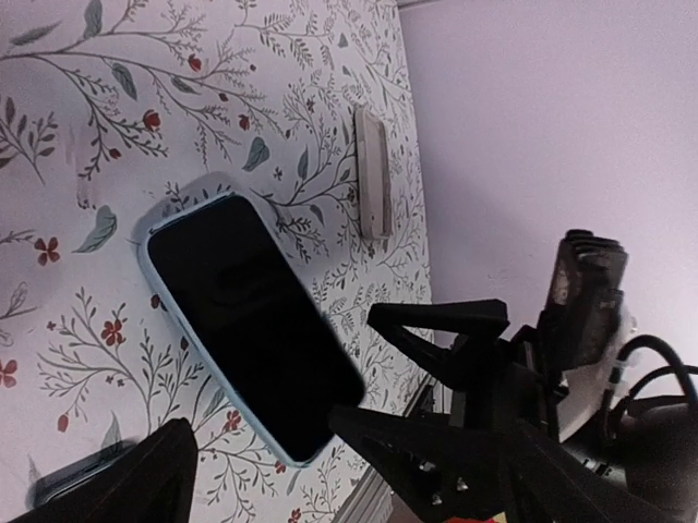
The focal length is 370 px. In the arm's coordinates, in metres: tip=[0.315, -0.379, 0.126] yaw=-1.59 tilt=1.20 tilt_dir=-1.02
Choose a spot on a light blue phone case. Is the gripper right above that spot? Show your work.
Light blue phone case: pixel (154, 278)
Going straight down, the gripper lands at: (110, 376)
Offset right in the picture: about 0.024 m
Offset up in the picture: about 0.047 m
Picture right, in the arm's axes = (cos(yaw), sin(yaw)) = (cos(-1.59), sin(-1.59)) = (-0.019, -1.000)
Picture up, in the arm's axes = (-sin(yaw), cos(yaw)) = (1.000, -0.019)
Move = offset right * picture right + offset up * picture up = 0.024 * (-0.019, -1.000) + 0.047 * (1.000, -0.019) = (0.047, -0.025) m
New position = tip + move = (0.315, -0.379) + (0.047, -0.025) = (0.362, -0.404) m
Distance to move = sqrt(0.047^2 + (-0.025)^2) = 0.053 m
Lined up (within 0.02 m)? 0.053 >= 0.02, so no
